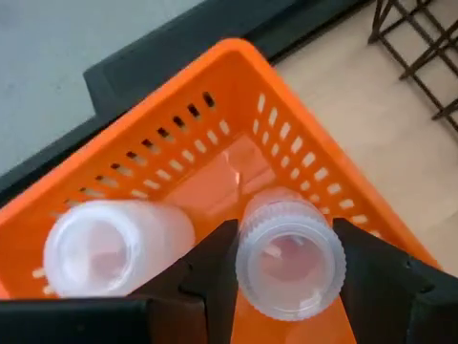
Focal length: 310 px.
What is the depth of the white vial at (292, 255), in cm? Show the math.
Physical span ≈ 3.1 cm
Edge pixels: (238, 248), (346, 263)
Apparent span = √((346 - 238)² + (263 - 248)²) = 109 px
Distance from the camera = focal length × physical span / apparent span = 310 × 3.1 / 109 = 8.8 cm
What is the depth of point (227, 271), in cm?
7.9
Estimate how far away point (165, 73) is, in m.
0.153
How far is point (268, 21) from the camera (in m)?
0.147
